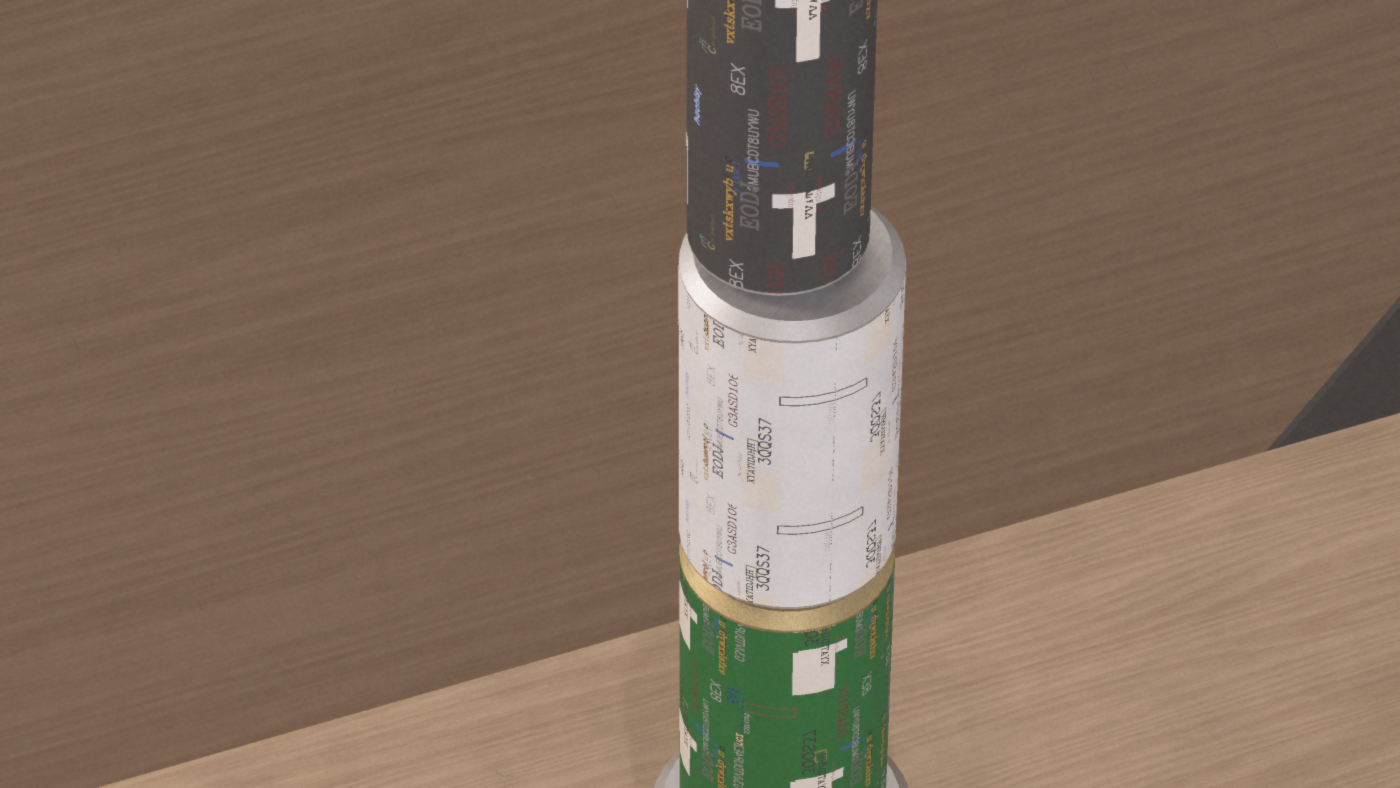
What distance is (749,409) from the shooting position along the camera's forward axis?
1617 millimetres

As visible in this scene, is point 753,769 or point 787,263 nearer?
point 787,263

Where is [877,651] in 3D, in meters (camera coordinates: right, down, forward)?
(0.055, 0.079, 1.709)

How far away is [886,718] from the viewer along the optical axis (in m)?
1.745

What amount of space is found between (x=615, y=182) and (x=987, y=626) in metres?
1.440

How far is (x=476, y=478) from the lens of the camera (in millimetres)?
3134

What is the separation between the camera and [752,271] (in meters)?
1.590

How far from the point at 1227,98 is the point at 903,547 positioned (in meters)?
0.423

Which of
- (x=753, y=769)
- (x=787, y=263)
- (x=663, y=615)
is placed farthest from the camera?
(x=663, y=615)

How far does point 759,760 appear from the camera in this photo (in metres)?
1.724

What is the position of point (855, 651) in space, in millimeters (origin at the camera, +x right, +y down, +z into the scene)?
(47, 79, 1697)

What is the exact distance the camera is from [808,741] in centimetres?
171.7

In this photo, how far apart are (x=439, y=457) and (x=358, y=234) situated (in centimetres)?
19.0

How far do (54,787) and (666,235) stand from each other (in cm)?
53.6

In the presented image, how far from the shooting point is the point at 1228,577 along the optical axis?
6.245 feet

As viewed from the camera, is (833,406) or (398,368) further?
(398,368)

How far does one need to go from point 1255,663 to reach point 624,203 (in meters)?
1.450

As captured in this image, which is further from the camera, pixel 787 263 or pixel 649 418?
pixel 649 418

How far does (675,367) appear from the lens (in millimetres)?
3196

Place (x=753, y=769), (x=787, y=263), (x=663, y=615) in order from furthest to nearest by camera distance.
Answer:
(x=663, y=615) > (x=753, y=769) > (x=787, y=263)

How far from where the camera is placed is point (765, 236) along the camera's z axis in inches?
62.16

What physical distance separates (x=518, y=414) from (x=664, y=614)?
0.575ft

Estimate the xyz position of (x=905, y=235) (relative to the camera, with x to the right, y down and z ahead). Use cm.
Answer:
(12.1, -9.3, 327.3)
